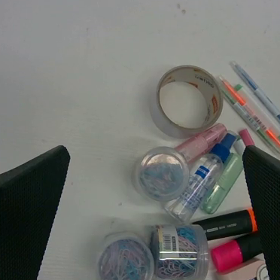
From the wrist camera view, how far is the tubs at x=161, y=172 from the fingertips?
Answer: 0.173 meters away.
